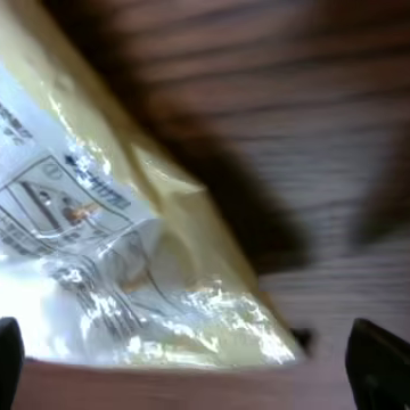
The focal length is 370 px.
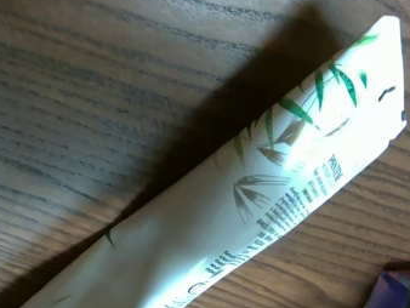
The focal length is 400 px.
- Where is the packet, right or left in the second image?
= right
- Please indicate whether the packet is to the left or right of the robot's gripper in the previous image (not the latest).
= left
